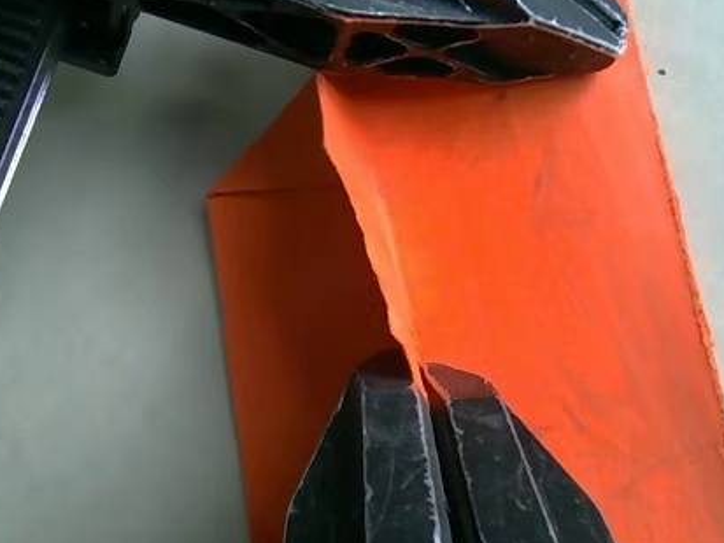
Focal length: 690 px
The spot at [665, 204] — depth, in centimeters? The spot at [665, 204] sits about 10.9 centimeters away.
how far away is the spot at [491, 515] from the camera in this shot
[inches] The spot at [491, 515] sits about 2.5 inches away.
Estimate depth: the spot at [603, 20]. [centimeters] The camera is 10.2 centimeters from the spot at [603, 20].
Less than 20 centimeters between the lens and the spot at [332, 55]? yes
